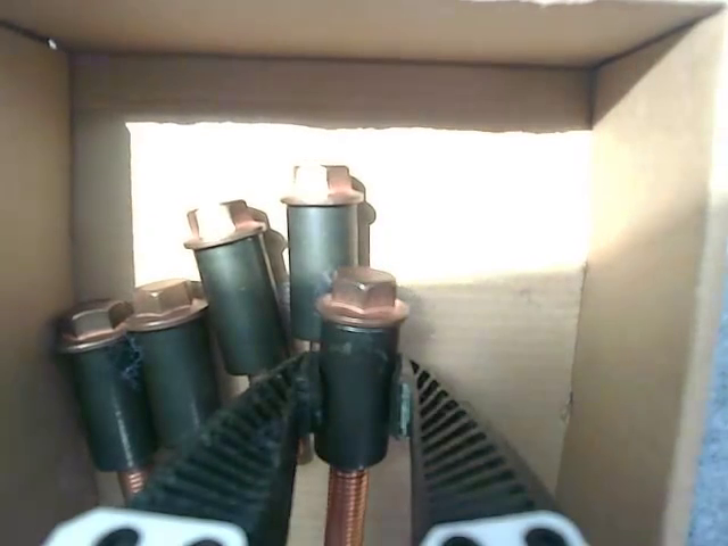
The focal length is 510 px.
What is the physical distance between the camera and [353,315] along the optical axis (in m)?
0.110

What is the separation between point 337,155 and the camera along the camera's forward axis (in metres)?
0.138

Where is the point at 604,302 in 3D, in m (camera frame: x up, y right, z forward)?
(-0.007, 0.058, 0.132)

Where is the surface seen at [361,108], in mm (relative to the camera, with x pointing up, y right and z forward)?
(44, -4, 136)

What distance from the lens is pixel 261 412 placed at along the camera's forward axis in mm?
103

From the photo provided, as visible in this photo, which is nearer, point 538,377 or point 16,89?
point 16,89

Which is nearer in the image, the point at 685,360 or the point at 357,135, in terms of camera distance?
the point at 685,360

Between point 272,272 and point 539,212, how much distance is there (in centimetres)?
7.4

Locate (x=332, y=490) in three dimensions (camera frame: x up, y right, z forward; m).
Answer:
(-0.052, -0.011, 0.123)

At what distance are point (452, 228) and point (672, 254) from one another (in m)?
0.055

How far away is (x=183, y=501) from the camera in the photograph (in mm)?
80

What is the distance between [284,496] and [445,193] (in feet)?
0.281

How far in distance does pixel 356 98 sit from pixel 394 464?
106 mm

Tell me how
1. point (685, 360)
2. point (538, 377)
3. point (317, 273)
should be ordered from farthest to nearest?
point (538, 377) → point (317, 273) → point (685, 360)

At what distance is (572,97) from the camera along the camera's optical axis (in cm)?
13.6

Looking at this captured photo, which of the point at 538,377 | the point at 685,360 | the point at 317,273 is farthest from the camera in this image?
the point at 538,377

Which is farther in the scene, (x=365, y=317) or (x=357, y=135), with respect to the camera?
(x=357, y=135)

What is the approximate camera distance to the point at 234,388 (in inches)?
5.79

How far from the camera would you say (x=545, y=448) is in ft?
0.505

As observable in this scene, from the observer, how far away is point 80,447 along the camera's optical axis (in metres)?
0.146

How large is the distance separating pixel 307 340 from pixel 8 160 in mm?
79

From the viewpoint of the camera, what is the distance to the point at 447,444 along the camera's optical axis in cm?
9.5

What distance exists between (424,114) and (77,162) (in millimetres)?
94
